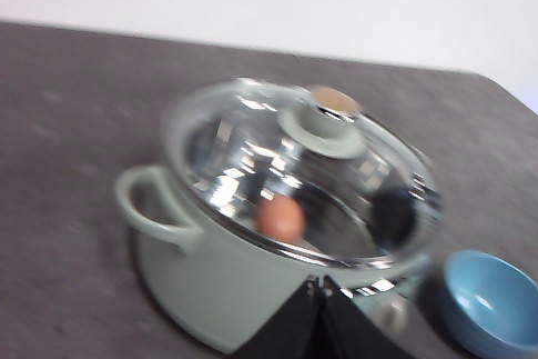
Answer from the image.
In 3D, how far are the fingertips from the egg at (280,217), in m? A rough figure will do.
0.30m

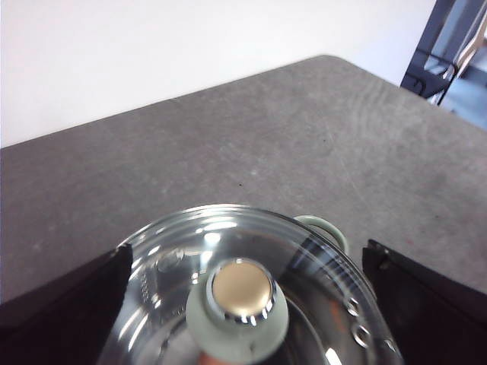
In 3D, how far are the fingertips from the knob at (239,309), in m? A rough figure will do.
0.10m

